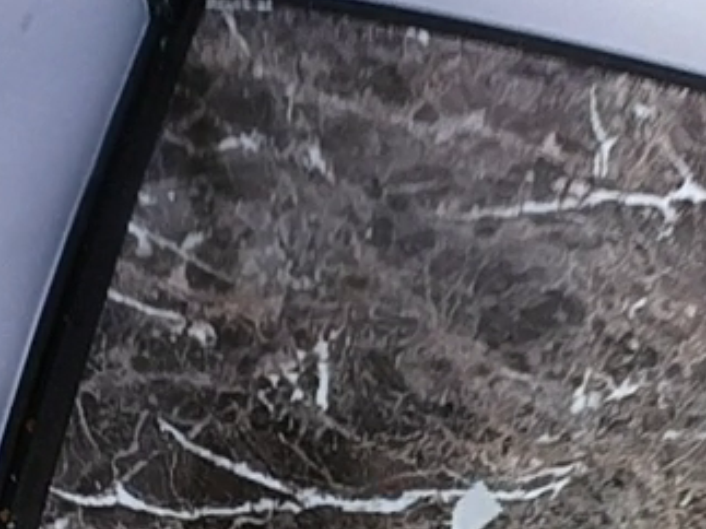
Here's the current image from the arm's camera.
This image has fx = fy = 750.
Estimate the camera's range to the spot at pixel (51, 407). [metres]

Somewhere near 0.396 metres.

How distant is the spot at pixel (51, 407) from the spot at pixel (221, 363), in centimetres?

Roughly 10.1 centimetres in a straight line.

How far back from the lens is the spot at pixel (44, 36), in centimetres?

Maybe 37.8 centimetres.

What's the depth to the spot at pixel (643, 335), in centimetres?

It's roughly 43.7 centimetres from the lens.

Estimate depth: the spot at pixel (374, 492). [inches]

About 15.5 inches.

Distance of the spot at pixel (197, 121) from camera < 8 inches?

no

